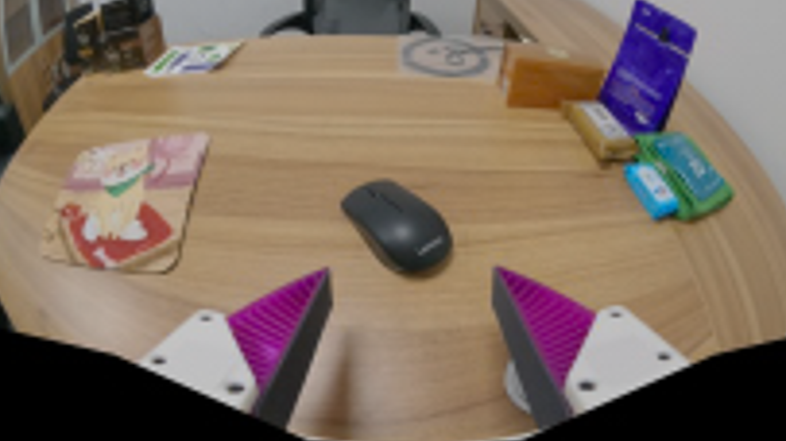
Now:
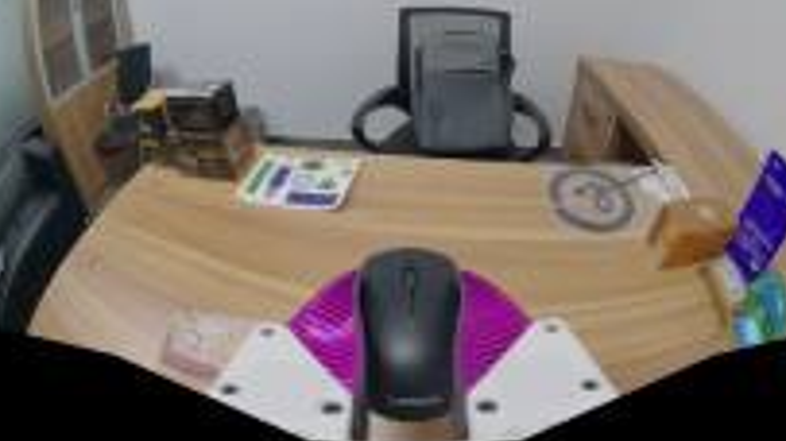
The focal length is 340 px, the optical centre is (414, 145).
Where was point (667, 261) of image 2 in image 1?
[515, 95]
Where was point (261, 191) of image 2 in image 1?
[164, 69]
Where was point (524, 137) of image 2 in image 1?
hidden
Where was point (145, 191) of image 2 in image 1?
[79, 89]
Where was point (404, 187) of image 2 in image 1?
[274, 52]
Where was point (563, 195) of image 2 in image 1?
[415, 53]
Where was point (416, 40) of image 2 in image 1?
out of view
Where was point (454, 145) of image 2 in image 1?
hidden
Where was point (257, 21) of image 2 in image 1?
out of view
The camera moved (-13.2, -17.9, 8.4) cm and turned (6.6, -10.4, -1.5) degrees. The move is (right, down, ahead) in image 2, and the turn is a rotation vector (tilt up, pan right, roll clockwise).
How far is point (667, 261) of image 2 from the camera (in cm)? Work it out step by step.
Same point in image 1: (515, 95)
Lens distortion: too large to triangulate
Depth ~ 35.7 cm
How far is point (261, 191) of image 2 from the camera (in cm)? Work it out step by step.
Same point in image 1: (164, 69)
Lens distortion: too large to triangulate
Depth ~ 54.0 cm
